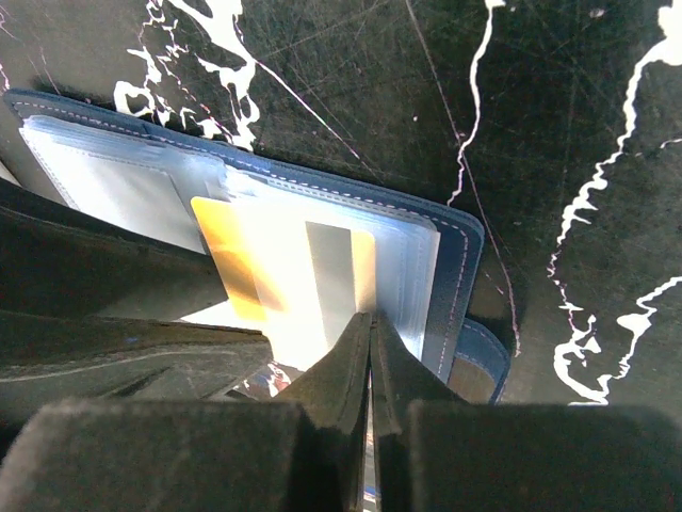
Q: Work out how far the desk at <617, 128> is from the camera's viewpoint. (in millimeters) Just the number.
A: 78
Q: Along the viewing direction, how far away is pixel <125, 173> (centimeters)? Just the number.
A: 15.3
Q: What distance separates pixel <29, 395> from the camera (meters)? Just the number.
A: 0.108
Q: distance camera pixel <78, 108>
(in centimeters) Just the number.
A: 14.8
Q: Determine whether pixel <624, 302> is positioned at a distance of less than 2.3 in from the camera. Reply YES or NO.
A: NO
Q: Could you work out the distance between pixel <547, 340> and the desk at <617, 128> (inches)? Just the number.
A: 2.7
